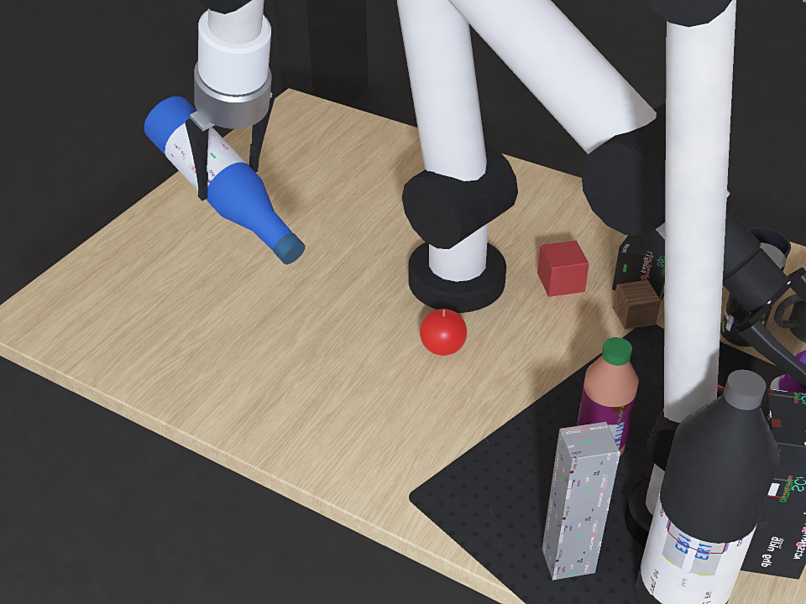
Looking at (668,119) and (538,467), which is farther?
(538,467)

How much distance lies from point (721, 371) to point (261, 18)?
0.709 meters

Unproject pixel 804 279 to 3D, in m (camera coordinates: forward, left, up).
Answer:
(1.031, -0.407, 0.023)

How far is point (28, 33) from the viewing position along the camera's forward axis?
10.980 ft

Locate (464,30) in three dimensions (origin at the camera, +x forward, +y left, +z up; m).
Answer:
(1.166, -0.071, 0.311)

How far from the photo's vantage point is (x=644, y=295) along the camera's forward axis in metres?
1.308

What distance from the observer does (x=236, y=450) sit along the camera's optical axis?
3.855ft

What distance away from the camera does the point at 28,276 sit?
7.911ft

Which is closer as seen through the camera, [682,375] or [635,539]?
[682,375]

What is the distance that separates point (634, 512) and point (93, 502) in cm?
119.3

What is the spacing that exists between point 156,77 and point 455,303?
2089mm

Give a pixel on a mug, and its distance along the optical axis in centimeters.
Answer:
(794, 318), 130.8 centimeters

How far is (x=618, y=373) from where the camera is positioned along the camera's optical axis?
1080 mm

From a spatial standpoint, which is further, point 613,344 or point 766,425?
point 613,344

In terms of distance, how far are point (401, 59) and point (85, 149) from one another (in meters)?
1.018

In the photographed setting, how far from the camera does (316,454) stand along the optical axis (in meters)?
1.170

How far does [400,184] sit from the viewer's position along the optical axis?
1.576 m

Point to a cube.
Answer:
[562, 268]

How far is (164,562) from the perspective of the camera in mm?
1812
